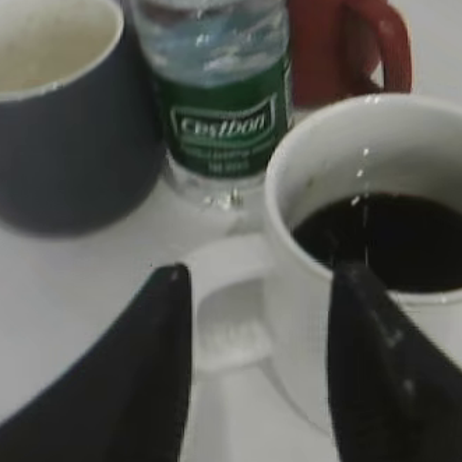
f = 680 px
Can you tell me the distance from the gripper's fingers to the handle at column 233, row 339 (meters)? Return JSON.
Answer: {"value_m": 0.118}
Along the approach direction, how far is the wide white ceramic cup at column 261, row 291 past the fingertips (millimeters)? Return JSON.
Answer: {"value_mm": 93}
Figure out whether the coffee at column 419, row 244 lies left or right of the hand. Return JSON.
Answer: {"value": "right"}
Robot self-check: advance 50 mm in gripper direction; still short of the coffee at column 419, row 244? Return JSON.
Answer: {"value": true}
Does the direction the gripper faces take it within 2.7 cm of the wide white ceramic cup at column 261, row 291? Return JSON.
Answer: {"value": false}
